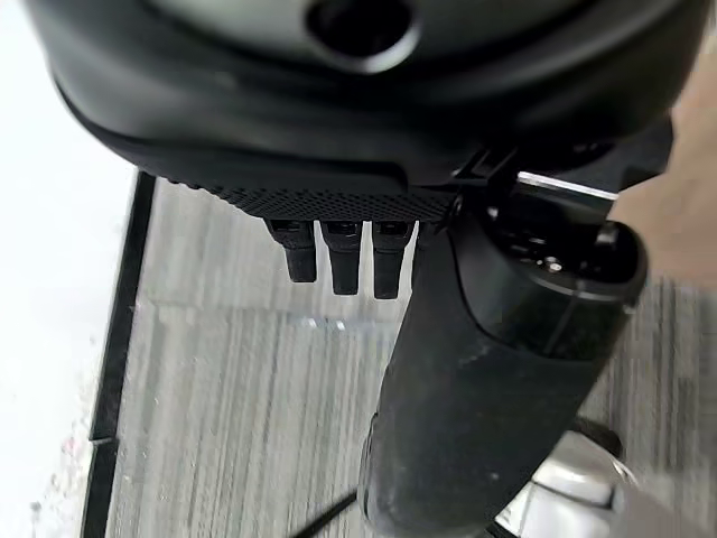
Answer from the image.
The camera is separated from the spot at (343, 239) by 15 cm.
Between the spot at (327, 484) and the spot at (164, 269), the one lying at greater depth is the spot at (164, 269).
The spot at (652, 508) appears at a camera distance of 24 cm.
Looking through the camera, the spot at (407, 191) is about 7 cm away.
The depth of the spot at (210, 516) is 60 cm.
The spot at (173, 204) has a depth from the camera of 70 cm.
